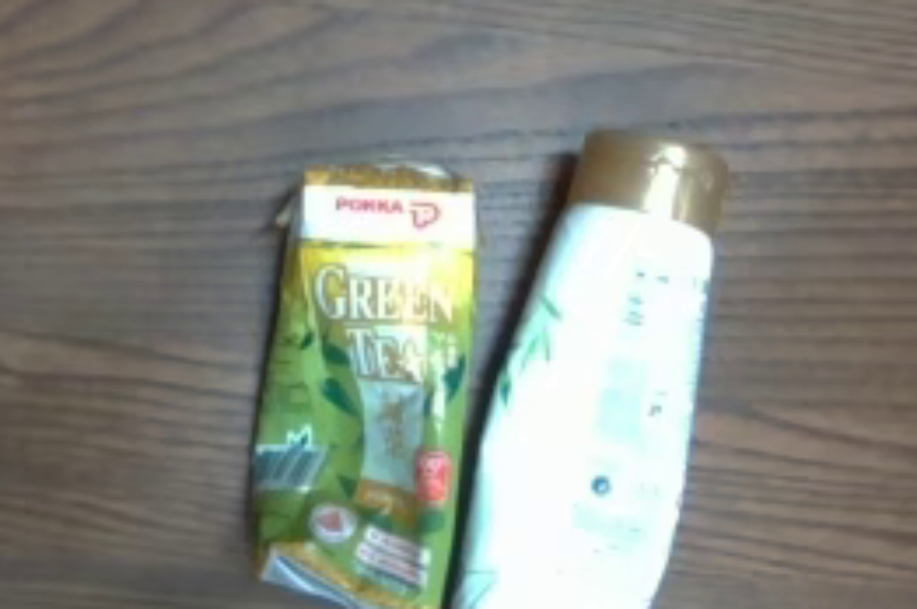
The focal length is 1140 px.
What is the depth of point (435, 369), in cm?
33.3
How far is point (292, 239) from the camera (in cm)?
35.1
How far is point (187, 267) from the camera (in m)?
0.381
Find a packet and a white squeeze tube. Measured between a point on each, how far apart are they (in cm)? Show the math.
Packet: at (365, 393), depth ≈ 34.0 cm
White squeeze tube: at (589, 414), depth ≈ 35.1 cm
Offset across the image ≈ 6.9 cm
Depth offset = 35.1 − 34.0 = 1.1 cm
Straight-line distance = √(offset across the image² + depth offset²) = √(6.9² + 1.1²) = 7.0 cm
